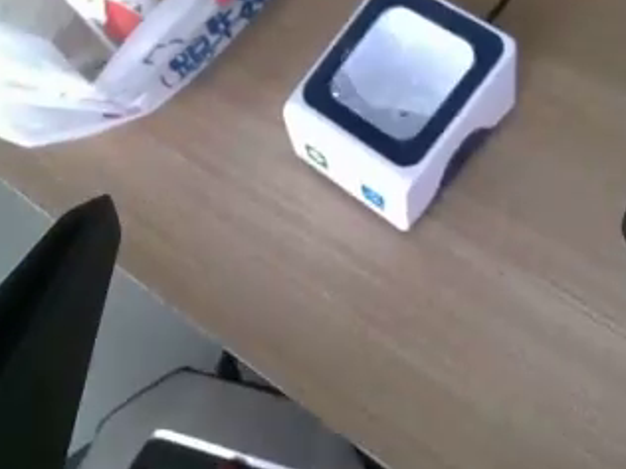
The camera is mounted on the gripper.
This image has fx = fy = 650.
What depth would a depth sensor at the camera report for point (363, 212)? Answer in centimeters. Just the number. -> 41
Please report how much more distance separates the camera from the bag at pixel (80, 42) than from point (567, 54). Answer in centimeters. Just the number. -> 7
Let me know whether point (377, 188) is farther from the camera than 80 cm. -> no
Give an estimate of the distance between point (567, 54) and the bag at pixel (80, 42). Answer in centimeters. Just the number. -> 35
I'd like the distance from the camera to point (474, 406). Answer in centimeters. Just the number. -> 35
